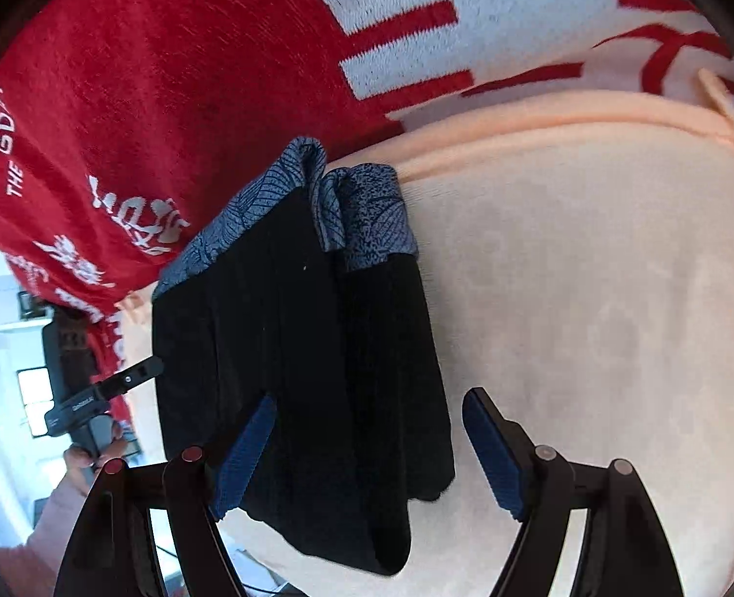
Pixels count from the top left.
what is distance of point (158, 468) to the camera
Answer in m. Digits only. 0.061
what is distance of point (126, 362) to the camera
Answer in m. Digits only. 0.597
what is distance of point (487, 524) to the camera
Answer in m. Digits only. 0.120
